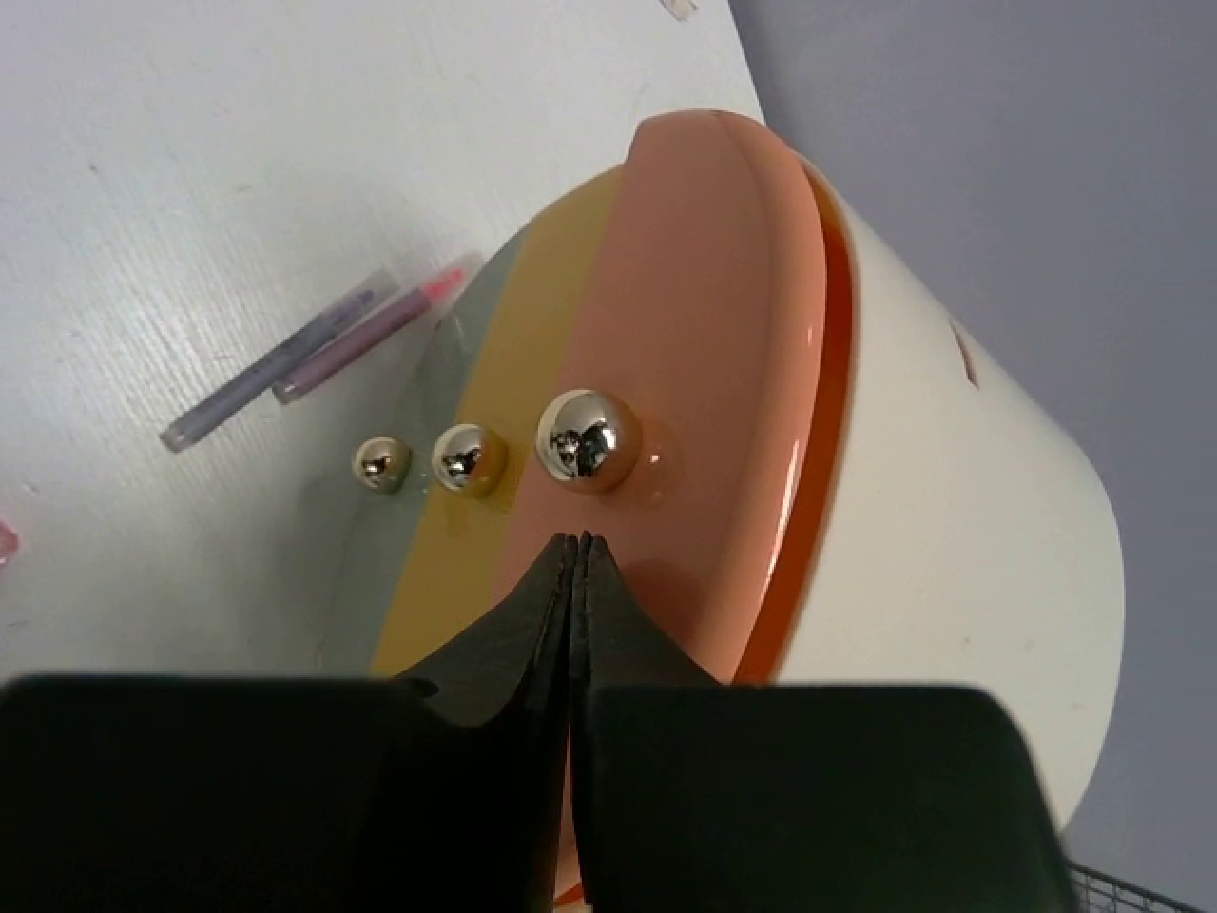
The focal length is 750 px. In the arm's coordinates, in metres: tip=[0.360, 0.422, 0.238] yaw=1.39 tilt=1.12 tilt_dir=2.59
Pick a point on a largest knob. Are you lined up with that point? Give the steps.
Largest knob: at (586, 434)
Going straight down, the gripper lands at: (293, 544)
Error right in the picture ≈ 0.004 m
Error up in the picture ≈ 0.024 m
Picture right, in the arm's axes = (cos(yaw), sin(yaw)) = (cos(1.39), sin(1.39)) = (0.180, 0.984)
Picture up, in the arm's axes = (-sin(yaw), cos(yaw)) = (-0.984, 0.180)
Move = error right × picture right + error up × picture up = 0.004 × (0.180, 0.984) + 0.024 × (-0.984, 0.180) = (-0.023, 0.008) m
New position = tip + move = (0.360, 0.422) + (-0.023, 0.008) = (0.337, 0.430) m
Distance to move = √((-0.023)² + 0.008²) = 0.024 m
Lined up (within 0.02 m)? 0.024 ≥ 0.02, so no
